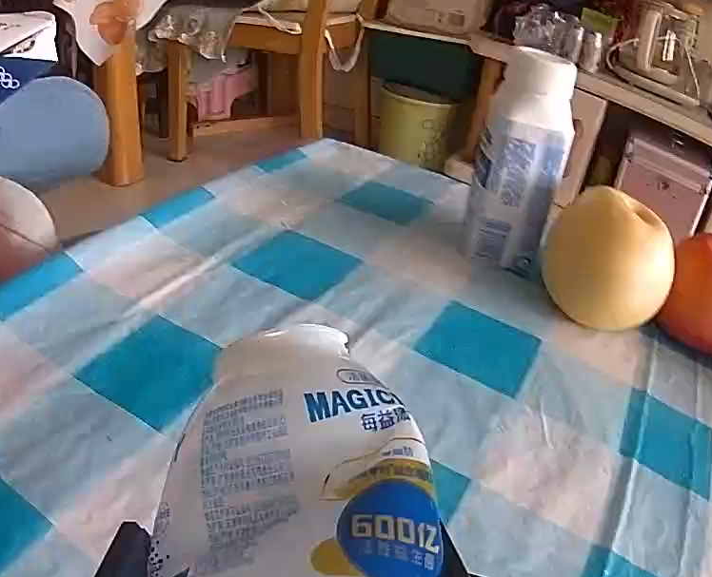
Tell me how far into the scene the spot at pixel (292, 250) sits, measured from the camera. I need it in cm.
34.2 cm from the camera.

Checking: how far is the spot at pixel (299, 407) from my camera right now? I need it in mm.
That's 114 mm.

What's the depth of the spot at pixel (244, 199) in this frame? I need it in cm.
About 38.7 cm from the camera.

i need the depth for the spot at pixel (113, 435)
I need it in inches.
Estimated at 8.2 in.

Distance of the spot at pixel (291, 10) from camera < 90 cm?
Nope

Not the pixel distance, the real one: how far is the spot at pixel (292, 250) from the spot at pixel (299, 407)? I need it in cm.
About 23.5 cm apart.

